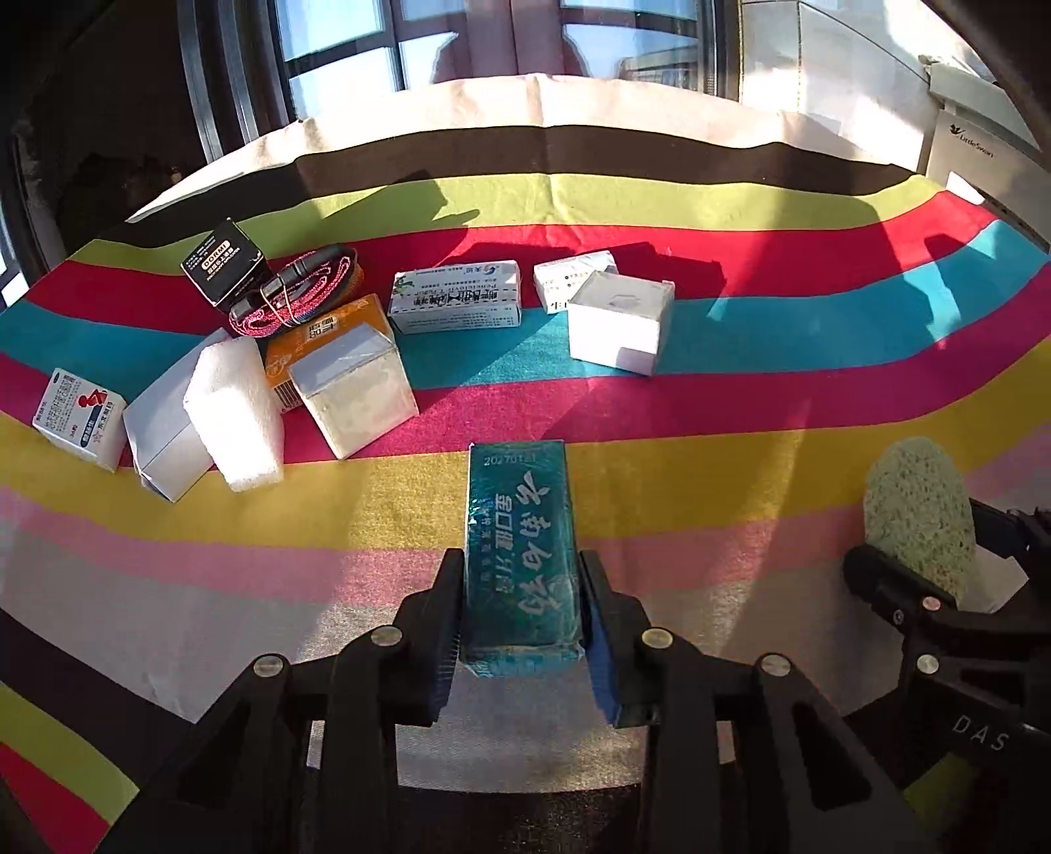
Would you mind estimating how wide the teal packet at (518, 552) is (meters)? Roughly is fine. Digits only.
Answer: 0.03
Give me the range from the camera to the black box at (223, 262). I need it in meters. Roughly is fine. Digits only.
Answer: 0.15
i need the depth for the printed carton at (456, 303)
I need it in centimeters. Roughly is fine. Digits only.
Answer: 21
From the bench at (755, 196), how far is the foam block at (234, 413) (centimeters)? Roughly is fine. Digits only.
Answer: 36
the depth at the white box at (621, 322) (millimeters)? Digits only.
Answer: 174
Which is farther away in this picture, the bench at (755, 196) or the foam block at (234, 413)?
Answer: bench
